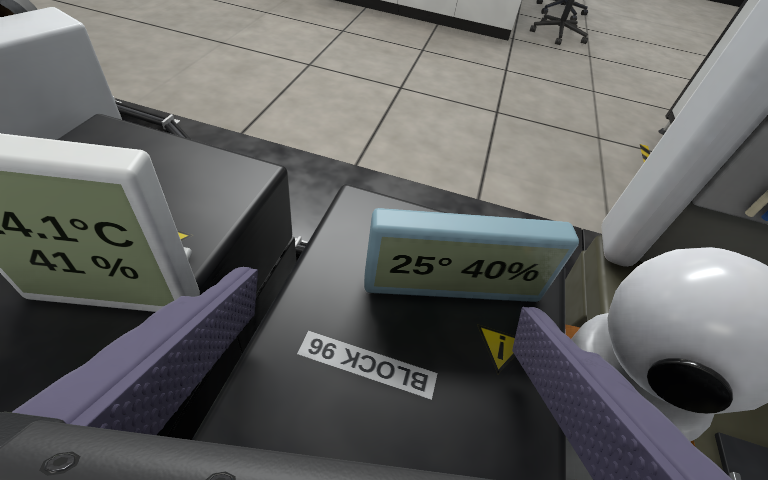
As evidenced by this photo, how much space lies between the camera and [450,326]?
23.1 centimetres

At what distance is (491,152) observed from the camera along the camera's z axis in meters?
2.207

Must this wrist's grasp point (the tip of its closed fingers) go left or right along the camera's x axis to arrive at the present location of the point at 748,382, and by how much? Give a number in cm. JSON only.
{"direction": "right", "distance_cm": 13.6}

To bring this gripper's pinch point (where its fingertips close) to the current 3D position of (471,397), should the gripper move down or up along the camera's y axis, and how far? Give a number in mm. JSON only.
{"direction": "down", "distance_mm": 43}

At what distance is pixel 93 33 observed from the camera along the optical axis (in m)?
2.594

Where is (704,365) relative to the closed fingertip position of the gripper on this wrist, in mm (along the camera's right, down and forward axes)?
(120, 13, -47)

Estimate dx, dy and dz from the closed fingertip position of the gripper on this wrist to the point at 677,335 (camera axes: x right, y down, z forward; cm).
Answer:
(11.5, 0.3, -4.0)

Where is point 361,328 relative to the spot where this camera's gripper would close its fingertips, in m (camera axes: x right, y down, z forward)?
(-0.014, 0.013, 0.018)

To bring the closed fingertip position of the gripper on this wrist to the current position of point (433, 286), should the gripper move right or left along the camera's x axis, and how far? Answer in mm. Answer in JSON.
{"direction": "right", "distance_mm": 26}

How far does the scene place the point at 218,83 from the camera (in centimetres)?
236.5

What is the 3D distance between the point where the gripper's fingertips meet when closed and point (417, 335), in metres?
0.030

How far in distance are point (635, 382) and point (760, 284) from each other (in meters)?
0.076

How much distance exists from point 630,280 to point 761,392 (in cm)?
6.0

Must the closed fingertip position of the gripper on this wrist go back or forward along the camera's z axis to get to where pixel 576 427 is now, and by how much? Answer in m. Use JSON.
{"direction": "back", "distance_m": 0.067}

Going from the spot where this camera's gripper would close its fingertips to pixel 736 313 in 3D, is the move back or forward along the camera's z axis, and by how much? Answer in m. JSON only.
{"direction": "back", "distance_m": 0.049}

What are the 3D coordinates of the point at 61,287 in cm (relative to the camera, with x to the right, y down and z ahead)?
(-15.5, 2.3, 20.1)

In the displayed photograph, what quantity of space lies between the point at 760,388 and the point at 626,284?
2.32 inches

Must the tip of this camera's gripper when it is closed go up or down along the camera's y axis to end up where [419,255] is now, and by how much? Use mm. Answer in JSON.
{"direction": "up", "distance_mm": 27}

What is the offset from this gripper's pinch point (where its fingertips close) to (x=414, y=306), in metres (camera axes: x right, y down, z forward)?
(0.016, 0.003, 0.031)

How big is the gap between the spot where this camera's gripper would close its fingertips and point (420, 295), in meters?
0.041
